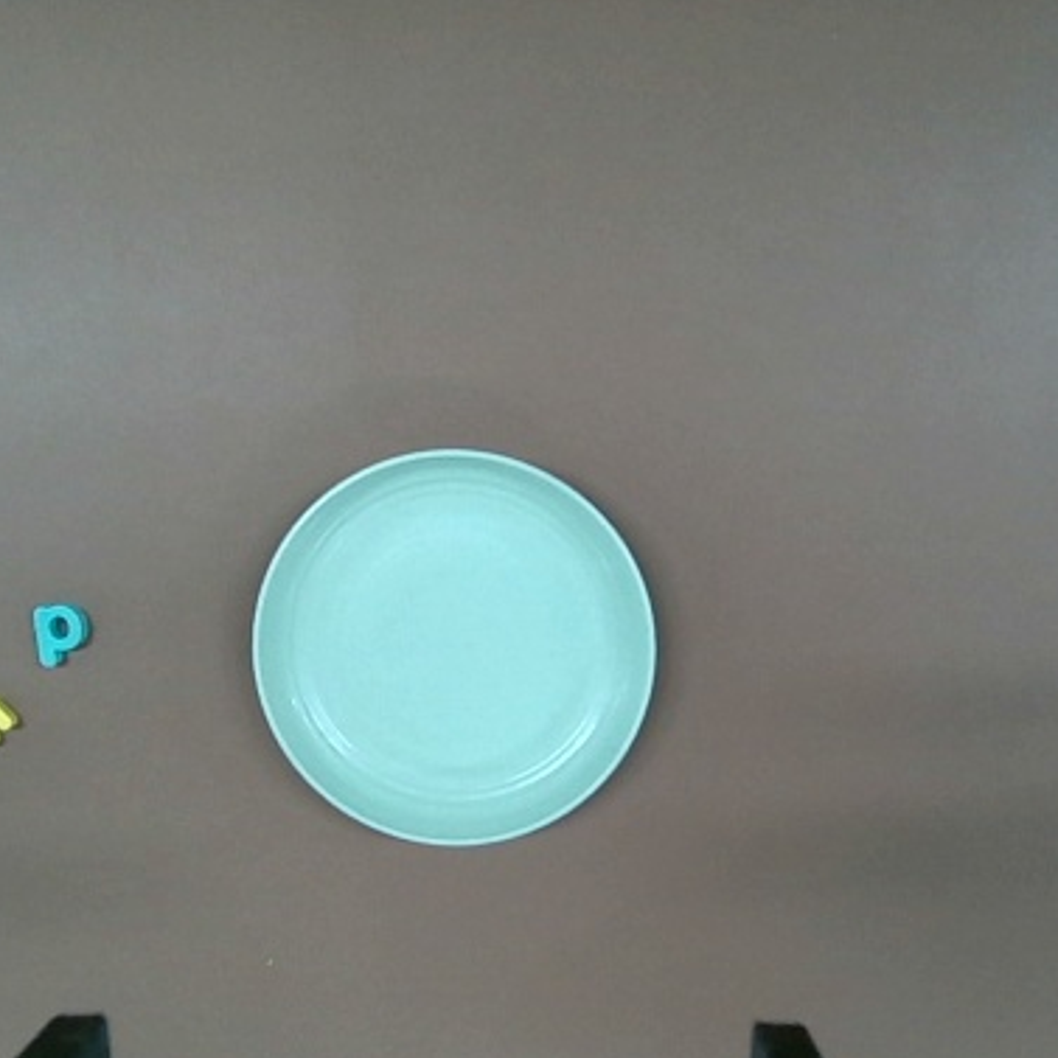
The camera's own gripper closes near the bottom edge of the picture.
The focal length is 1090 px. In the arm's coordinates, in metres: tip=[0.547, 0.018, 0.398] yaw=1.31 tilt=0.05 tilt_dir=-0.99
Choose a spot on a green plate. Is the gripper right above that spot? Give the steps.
Green plate: pixel (456, 646)
Where the gripper would land: (509, 651)
Error right in the picture ≈ -0.026 m
Error up in the picture ≈ 0.002 m
Picture right, in the arm's axes = (cos(yaw), sin(yaw)) = (cos(1.31), sin(1.31)) = (0.258, 0.966)
Picture up, in the arm's axes = (-sin(yaw), cos(yaw)) = (-0.966, 0.258)
Move = error right × picture right + error up × picture up = -0.026 × (0.258, 0.966) + 0.002 × (-0.966, 0.258) = (-0.009, -0.025) m
New position = tip + move = (0.547, 0.018) + (-0.009, -0.025) = (0.538, -0.007) m
Length of the move = √((-0.009)² + (-0.025)²) = 0.027 m
Lined up (within 0.02 m)? 0.027 ≥ 0.02, so no
